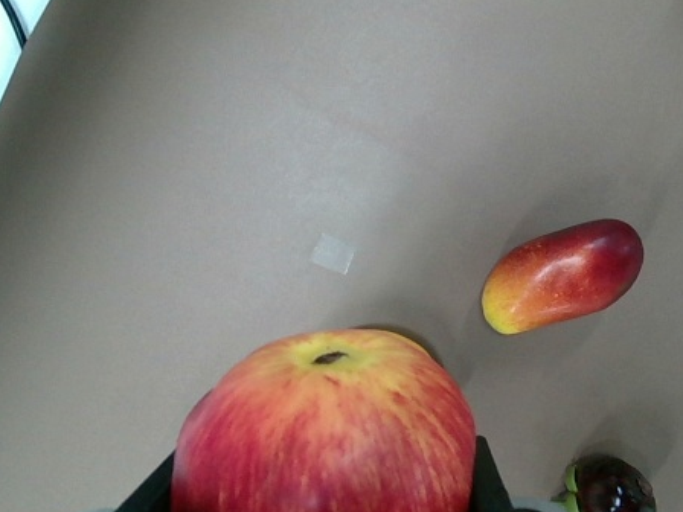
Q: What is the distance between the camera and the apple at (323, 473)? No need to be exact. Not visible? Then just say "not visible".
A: 4 inches
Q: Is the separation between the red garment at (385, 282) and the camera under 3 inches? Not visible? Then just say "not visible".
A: not visible
